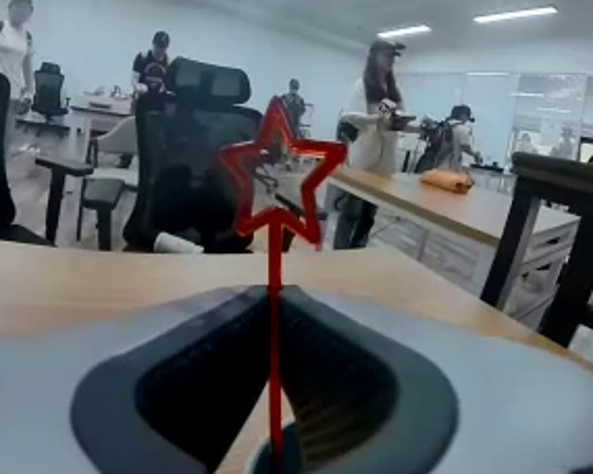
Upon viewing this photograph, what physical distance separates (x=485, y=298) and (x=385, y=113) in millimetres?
1261

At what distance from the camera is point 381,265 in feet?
2.215

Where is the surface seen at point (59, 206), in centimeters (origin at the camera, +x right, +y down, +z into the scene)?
(-80.5, -5.5, 93.0)

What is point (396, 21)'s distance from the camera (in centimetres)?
588.8

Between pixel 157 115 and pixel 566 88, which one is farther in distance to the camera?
pixel 566 88

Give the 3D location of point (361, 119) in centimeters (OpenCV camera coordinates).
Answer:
(39.0, -67.6, 174.3)

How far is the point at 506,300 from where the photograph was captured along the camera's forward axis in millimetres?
657

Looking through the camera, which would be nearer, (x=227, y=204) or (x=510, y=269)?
(x=510, y=269)

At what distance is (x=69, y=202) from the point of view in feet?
7.904

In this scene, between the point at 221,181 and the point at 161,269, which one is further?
the point at 221,181

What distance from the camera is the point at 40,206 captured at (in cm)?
226.7

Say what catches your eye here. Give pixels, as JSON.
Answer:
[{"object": "stick", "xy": [275, 242]}]

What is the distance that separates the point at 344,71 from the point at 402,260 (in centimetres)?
606.5

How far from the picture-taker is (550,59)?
146.86 inches

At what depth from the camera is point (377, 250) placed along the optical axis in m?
0.740

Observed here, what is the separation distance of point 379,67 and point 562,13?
4.663 m

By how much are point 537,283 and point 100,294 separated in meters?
3.417

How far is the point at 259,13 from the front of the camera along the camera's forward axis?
4833 millimetres
